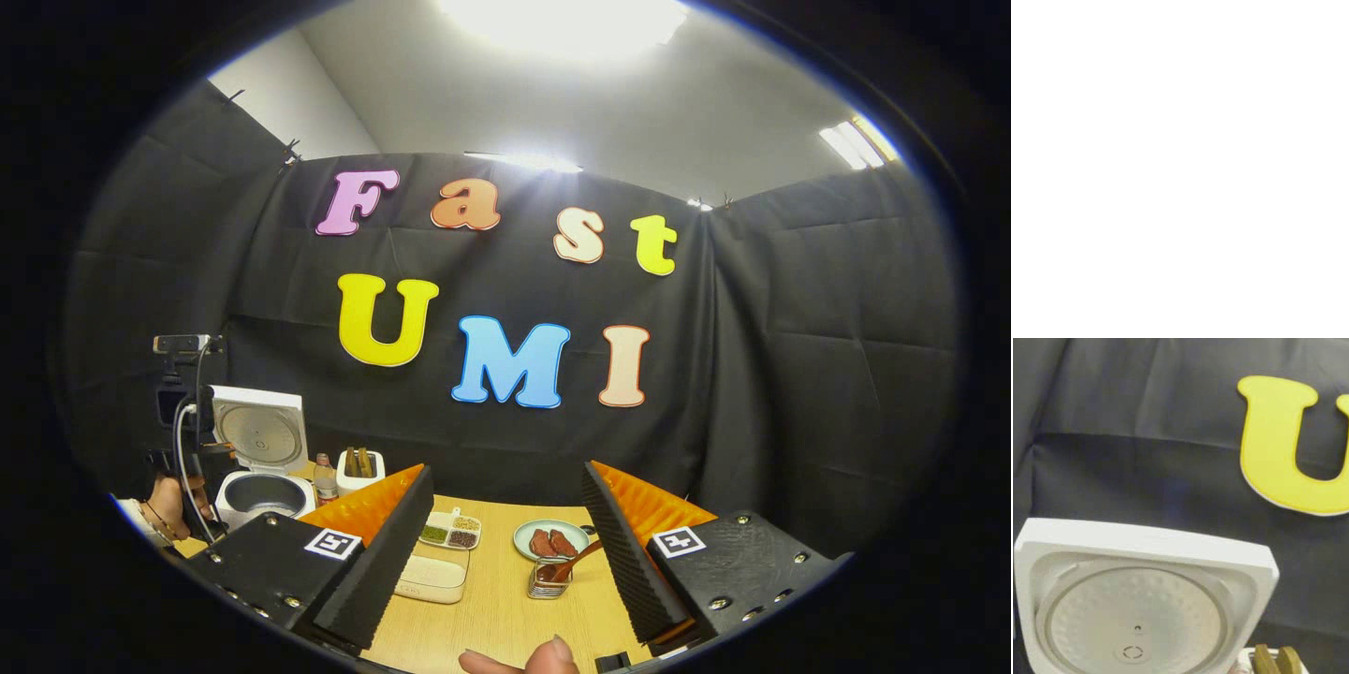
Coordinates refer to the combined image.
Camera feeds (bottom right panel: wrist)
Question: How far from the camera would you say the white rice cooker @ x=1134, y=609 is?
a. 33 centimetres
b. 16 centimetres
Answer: a

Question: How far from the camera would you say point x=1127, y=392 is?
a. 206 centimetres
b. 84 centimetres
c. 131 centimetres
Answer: b

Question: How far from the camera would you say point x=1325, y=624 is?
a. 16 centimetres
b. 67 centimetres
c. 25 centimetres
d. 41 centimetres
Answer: b

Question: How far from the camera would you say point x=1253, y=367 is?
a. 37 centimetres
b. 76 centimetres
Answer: b

